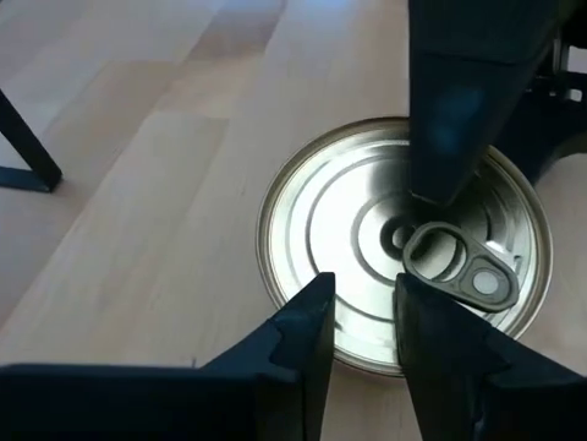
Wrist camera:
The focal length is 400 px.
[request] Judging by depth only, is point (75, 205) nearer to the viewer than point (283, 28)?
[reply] Yes
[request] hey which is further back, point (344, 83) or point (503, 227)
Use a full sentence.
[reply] Ranking point (344, 83) and point (503, 227) by depth, the farther comes out as point (344, 83).
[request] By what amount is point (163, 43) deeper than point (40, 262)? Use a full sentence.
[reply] In this image, point (163, 43) is behind point (40, 262) by roughly 8.4 centimeters.
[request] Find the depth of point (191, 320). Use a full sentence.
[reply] The distance between the camera and point (191, 320) comes out to 13.1 centimeters.
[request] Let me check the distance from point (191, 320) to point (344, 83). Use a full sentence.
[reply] A string stretched from point (191, 320) to point (344, 83) would measure 14.0 centimeters.
